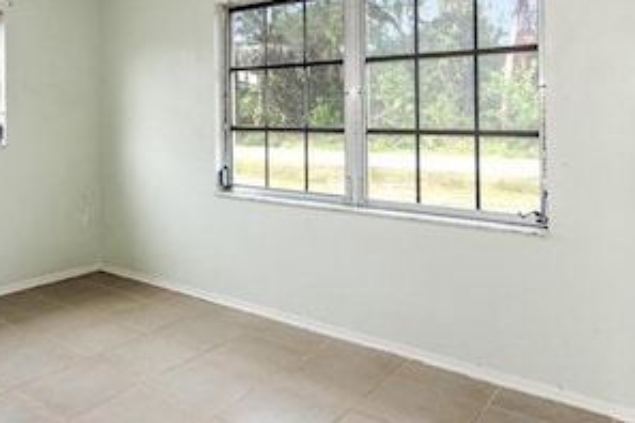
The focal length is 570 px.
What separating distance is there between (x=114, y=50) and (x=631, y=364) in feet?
12.1

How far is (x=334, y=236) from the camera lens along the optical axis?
3491mm

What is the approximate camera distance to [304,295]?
11.9 ft

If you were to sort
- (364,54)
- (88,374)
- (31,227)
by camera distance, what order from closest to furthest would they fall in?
(88,374) < (364,54) < (31,227)

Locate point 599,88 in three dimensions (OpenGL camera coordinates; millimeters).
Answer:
(1177, 563, -2786)

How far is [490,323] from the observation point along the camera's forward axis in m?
3.14

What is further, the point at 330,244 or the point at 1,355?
the point at 330,244

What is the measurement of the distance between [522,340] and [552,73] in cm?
125

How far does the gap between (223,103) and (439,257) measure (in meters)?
1.69

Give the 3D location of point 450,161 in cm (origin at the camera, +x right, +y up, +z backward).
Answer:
(65, 29, -322)

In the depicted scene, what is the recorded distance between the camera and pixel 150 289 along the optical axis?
4.15 meters

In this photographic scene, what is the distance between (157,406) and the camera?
2592 mm

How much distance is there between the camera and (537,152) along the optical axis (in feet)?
9.90

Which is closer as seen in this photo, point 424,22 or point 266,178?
point 424,22

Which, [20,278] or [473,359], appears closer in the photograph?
[473,359]

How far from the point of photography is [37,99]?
3.85 m

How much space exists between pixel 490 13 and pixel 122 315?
2762mm

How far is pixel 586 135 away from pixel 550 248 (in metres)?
0.54

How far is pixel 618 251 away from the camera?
286cm

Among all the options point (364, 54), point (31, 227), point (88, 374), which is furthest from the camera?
point (31, 227)

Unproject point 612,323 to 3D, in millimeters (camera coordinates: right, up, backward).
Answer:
(1197, -445, -2910)

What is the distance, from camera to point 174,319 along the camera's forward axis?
3616 millimetres

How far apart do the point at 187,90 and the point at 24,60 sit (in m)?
1.24
